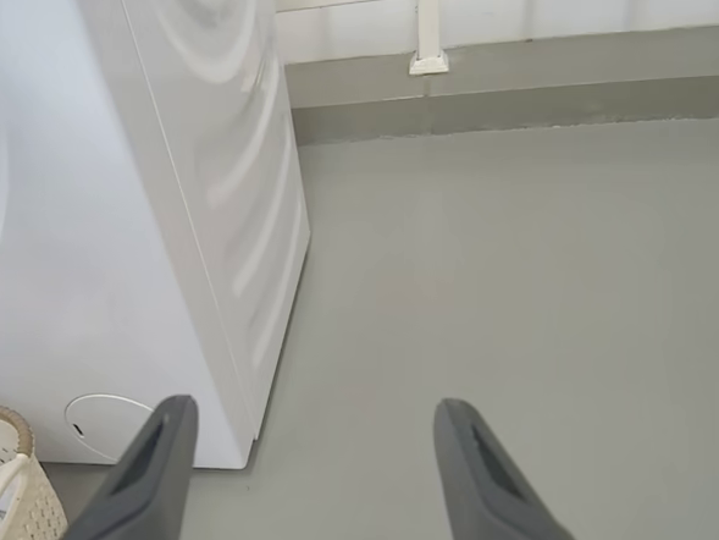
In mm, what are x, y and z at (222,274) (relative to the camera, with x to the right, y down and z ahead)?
(-112, 4, 492)

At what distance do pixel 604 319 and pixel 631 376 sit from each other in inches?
3.36

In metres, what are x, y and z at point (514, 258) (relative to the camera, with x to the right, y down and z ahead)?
(0.195, -0.012, 0.789)

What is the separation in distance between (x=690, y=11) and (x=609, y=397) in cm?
89.9

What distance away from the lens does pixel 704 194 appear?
0.854 m

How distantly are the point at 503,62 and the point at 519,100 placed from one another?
0.476 ft

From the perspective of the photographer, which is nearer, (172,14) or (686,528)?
(172,14)

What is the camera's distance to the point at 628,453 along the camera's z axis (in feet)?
1.773

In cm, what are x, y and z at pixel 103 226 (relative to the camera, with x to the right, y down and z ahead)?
(-16.6, -2.8, 38.0)

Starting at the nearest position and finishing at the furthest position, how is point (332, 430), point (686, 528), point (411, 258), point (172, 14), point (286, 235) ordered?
point (172, 14)
point (686, 528)
point (332, 430)
point (286, 235)
point (411, 258)

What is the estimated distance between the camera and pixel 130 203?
1.210 ft

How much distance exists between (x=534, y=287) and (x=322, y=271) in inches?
10.37

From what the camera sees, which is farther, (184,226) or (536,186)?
(536,186)

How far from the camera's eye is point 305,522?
1.671 feet

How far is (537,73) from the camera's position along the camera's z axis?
1088mm

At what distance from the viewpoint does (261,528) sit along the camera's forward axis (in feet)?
1.662

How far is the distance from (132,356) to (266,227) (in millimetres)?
218

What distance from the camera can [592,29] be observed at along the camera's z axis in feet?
3.999

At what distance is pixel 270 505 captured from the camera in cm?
52.5

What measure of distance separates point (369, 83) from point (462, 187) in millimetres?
302

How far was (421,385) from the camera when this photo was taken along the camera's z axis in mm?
629

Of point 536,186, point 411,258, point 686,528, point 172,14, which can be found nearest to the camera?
point 172,14

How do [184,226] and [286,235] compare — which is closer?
[184,226]
